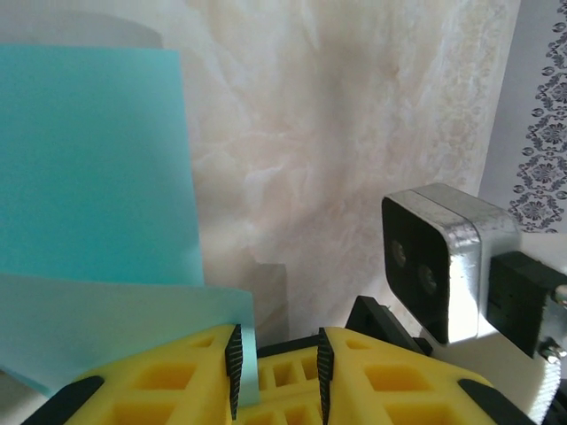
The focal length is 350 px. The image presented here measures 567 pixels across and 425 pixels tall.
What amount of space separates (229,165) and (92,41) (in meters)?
0.05

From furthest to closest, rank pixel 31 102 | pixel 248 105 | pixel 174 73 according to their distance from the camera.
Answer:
pixel 248 105, pixel 174 73, pixel 31 102

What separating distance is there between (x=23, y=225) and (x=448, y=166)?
35.7cm

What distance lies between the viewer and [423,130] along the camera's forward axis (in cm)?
26.0

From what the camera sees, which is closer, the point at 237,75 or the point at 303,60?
the point at 237,75

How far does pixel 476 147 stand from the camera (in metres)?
0.43

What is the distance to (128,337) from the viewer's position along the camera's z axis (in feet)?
0.26

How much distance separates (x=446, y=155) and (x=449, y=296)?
27.0 centimetres

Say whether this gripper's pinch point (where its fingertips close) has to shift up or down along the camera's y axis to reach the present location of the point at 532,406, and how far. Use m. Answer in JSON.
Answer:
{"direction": "down", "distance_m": 0.023}

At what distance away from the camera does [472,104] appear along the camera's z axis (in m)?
0.37

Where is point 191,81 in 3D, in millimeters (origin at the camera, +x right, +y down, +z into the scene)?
(-24, -38, 97)

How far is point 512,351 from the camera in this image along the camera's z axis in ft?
0.34

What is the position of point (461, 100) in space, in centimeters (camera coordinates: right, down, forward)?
(17.5, -11.0, 33.0)

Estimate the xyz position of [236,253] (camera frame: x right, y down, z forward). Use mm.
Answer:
(-15, 14, 128)

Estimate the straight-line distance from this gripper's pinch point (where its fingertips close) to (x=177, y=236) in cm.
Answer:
4.2

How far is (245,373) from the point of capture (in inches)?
4.26

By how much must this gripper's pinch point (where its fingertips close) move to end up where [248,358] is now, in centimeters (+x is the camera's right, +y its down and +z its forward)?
(-1.0, 1.0, 1.4)

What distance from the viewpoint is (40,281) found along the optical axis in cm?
7.2

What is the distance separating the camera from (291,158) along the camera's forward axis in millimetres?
141

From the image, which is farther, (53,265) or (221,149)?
(221,149)

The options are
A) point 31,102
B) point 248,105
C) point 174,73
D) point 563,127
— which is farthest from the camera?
point 563,127

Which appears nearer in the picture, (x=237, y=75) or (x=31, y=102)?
(x=31, y=102)

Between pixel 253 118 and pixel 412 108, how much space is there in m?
0.16

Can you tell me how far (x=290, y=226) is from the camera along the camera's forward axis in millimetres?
150

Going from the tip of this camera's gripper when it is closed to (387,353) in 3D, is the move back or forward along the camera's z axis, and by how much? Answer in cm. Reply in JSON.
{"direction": "back", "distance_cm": 2.0}

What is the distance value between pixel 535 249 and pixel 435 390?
0.06 m
